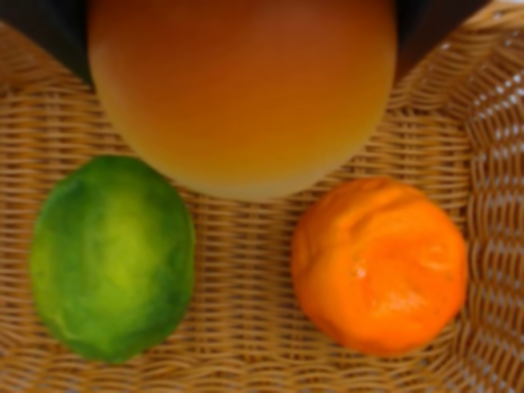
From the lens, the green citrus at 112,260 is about 7.3 inches away.
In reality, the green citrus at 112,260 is 2.5 inches wide.
